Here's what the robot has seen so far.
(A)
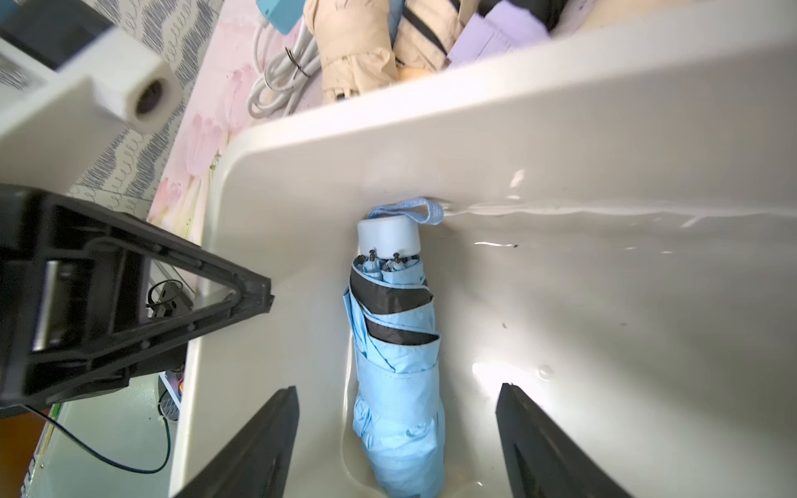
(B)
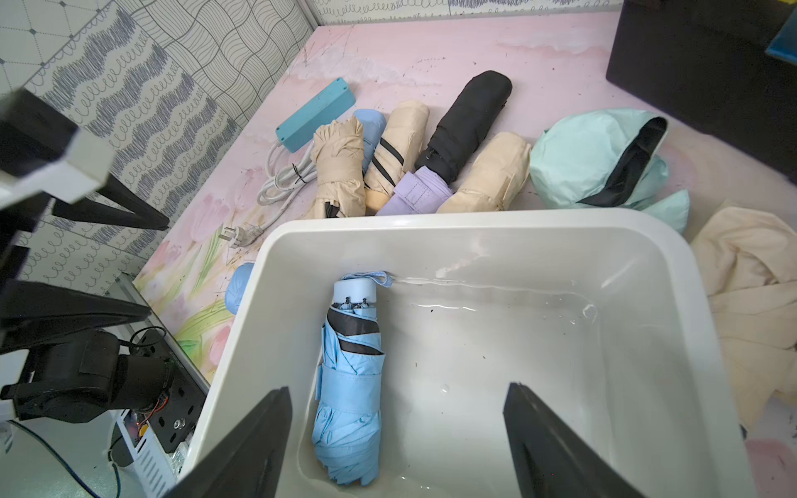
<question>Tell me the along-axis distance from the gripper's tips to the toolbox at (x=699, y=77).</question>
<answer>23.8 centimeters ahead.</answer>
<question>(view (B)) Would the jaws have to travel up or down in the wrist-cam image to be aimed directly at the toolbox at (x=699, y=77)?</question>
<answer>Up from the camera's view.</answer>
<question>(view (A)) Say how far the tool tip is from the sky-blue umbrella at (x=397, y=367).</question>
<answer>roughly 7.2 centimeters</answer>
